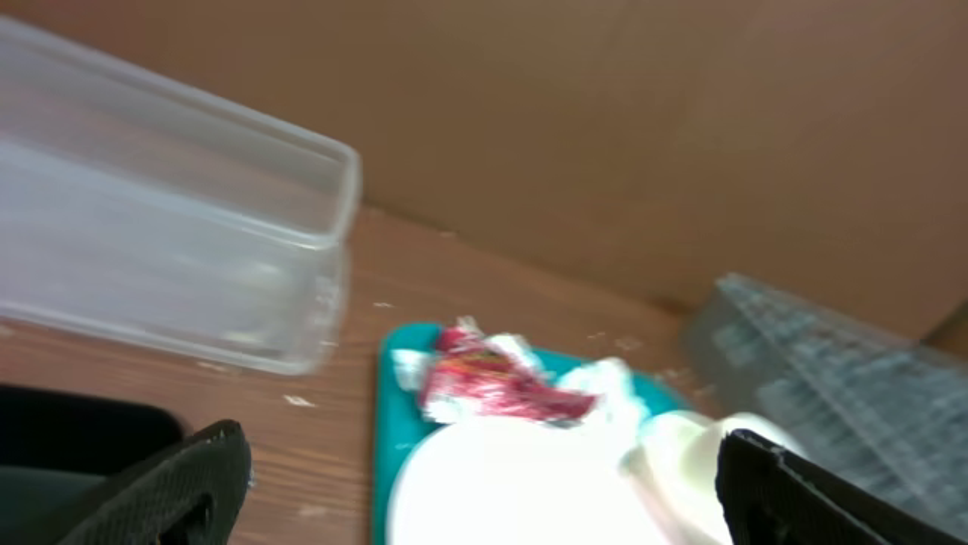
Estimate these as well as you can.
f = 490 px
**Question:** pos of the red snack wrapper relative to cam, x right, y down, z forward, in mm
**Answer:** [-5, 80, 357]

